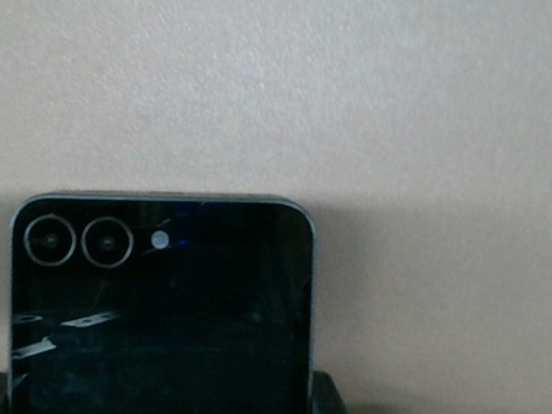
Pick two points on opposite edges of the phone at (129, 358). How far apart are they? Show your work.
True span ≈ 6.9 cm
Opposite edges: (11, 357), (310, 362)
Span in pixels = √((310 - 11)² + (362 - 357)²) = 299 px
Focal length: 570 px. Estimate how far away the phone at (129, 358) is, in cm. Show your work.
Depth = focal length × true span / span in pixels = 570 × 6.9 / 299 = 13.2 cm
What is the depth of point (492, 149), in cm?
14.1
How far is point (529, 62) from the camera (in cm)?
13.9
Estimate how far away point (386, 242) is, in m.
0.143
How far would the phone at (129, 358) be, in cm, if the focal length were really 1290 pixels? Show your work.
Depth = focal length × true span / span in pixels = 1290 × 6.9 / 299 = 29.8 cm
